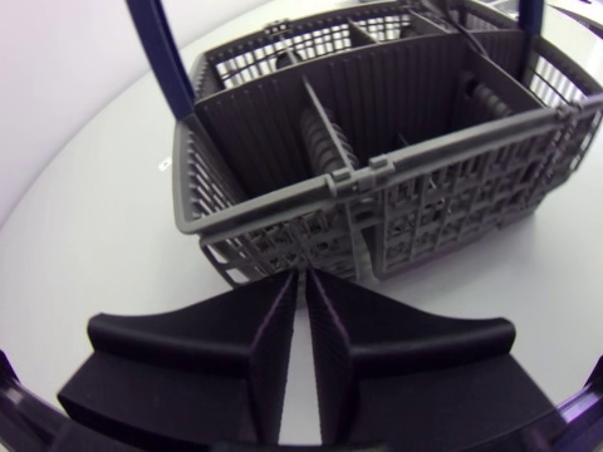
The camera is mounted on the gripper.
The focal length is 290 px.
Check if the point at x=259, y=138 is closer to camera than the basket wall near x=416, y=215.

no

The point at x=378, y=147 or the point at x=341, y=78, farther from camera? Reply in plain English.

I'd go with the point at x=378, y=147.

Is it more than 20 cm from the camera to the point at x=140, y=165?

yes

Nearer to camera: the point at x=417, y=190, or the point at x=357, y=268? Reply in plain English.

That's the point at x=417, y=190.

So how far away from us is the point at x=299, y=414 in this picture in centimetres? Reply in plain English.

Maybe 14.8 cm.

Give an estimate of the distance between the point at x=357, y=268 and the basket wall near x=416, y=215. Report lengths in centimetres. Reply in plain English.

I'd say 4.9 cm.

